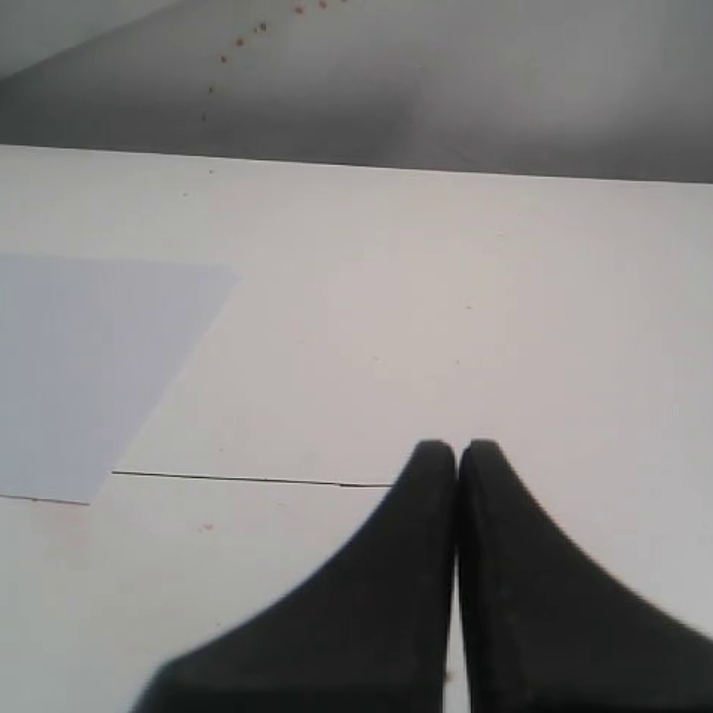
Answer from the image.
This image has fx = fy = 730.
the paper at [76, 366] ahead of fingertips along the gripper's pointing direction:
283mm
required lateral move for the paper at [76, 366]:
left
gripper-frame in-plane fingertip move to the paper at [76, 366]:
left: 206mm, then down: 92mm
